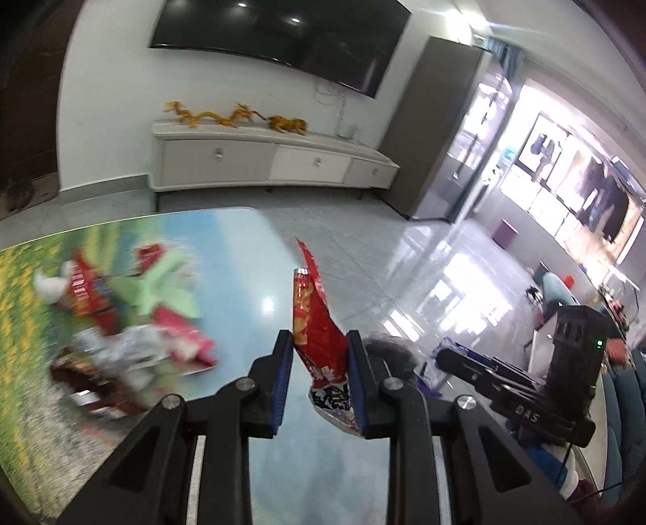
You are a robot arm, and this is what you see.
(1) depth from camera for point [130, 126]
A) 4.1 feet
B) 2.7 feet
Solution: B
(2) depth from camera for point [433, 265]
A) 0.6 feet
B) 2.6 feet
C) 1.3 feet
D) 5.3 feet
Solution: D
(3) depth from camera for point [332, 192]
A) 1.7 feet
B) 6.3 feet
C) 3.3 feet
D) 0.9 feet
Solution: B
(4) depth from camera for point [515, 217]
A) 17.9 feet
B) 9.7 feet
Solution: B
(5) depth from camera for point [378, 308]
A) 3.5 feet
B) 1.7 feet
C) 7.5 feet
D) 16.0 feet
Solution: A
